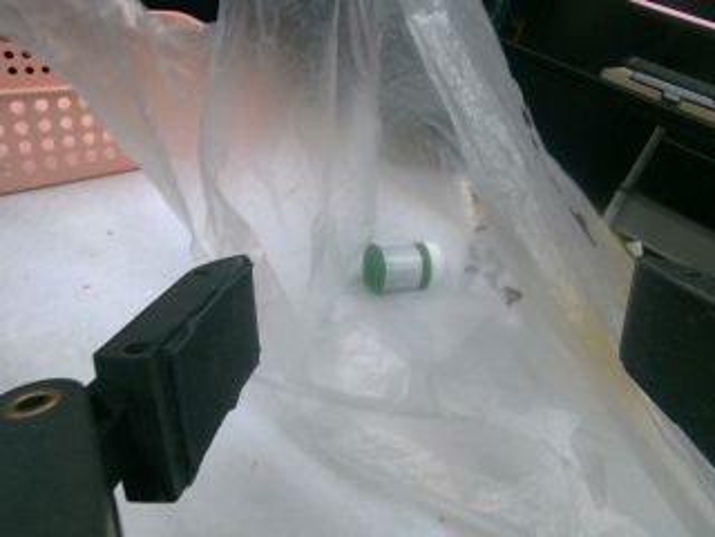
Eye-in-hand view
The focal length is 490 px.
Query: Please determine whether the green cap @ (403, 267) is closer to the camera than the spot at (284, 370). Write 1 for yes and 0 for no.
Result: 0
Query: Find the distance between the spot at (164, 462) and the green cap @ (403, 267). Give it in centimeters. No need to be exact.
Result: ~31 centimetres
Query: What is the depth value of the spot at (150, 430)? Give it in centimeters. No need to be exact.
Result: ~7 centimetres
Query: Estimate the distance that separates the spot at (284, 370) and the spot at (92, 289). Give it in centimeters. No need to be exact.
Result: ~14 centimetres
Query: distance from camera to the spot at (92, 289)? Give it in centimeters. No need to be exact.
Result: ~34 centimetres
